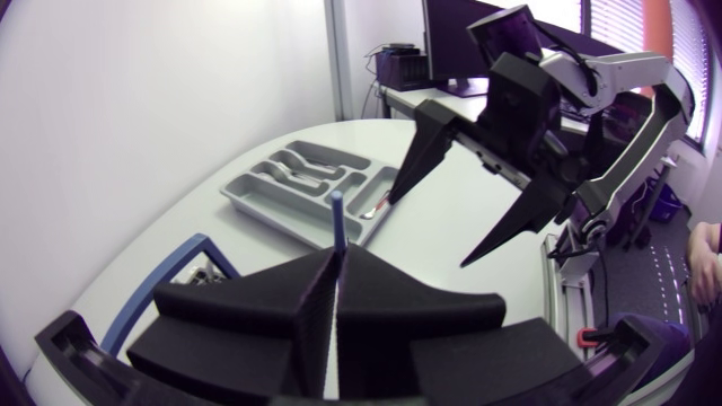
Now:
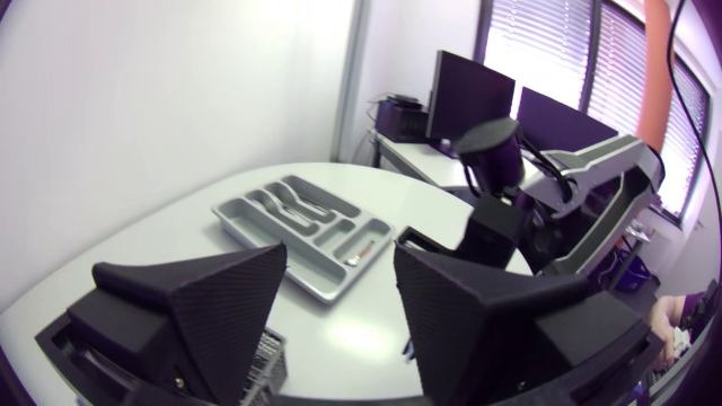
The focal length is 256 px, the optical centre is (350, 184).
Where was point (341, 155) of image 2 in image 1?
[346, 113]
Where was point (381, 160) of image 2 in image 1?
[392, 112]
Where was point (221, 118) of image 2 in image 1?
[215, 103]
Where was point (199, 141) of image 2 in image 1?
[197, 130]
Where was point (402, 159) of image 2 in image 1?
[410, 106]
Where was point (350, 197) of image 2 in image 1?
[359, 151]
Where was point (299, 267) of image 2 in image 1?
[314, 230]
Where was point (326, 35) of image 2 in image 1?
[304, 0]
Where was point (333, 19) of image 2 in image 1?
out of view
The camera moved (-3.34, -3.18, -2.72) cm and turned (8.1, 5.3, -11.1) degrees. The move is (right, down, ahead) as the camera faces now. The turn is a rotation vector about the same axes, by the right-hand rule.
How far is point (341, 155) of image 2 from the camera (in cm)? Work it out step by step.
In image 1: (346, 113)
Lens distortion: small
Without the rotation = (346, 113) rotated by (-8.1, -5.3, 11.1) degrees = (333, 149)
Disparity in x = 333 - 341 = -8 px, too small to triangulate
Depth by eye: about 104.2 cm
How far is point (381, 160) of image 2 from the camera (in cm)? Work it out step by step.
In image 1: (392, 112)
Lens distortion: small
Without the rotation = (392, 112) rotated by (-8.1, -5.3, 11.1) degrees = (376, 157)
Disparity in x = 376 - 381 = -5 px, too small to triangulate
Depth by eye: about 166.4 cm
